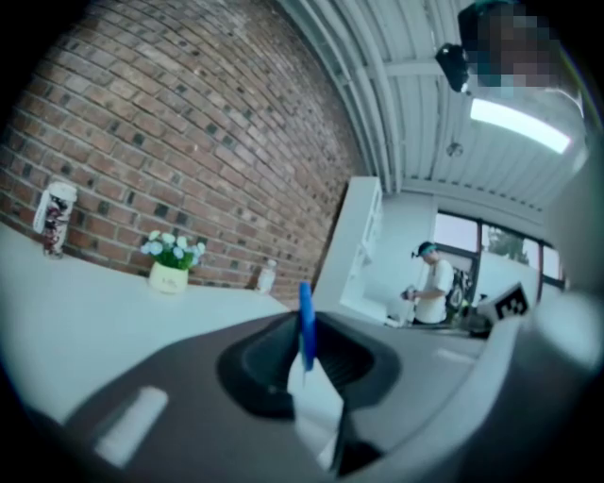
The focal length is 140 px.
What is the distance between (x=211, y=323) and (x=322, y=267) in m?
1.087

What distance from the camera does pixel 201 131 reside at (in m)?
0.366

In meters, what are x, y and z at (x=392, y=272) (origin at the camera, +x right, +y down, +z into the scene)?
(1.310, 0.440, 1.876)

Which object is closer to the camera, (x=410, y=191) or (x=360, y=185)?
(x=360, y=185)

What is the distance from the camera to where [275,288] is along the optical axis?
0.866 m

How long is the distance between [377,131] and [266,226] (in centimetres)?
152.2

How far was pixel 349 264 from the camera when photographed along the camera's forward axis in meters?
1.074

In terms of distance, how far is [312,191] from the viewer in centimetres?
94.7

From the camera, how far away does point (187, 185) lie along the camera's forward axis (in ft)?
1.287

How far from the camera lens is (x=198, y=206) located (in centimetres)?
44.2

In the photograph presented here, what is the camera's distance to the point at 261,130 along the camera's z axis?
547 mm

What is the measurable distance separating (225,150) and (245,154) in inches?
3.70

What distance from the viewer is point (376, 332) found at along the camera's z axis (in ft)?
0.197

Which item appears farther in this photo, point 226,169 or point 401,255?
point 401,255

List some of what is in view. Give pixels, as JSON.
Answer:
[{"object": "blue handle", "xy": [307, 324]}]

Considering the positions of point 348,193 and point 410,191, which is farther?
point 410,191

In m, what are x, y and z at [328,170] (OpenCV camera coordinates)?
(0.204, -0.570, 1.043)

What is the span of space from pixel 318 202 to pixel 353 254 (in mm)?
484
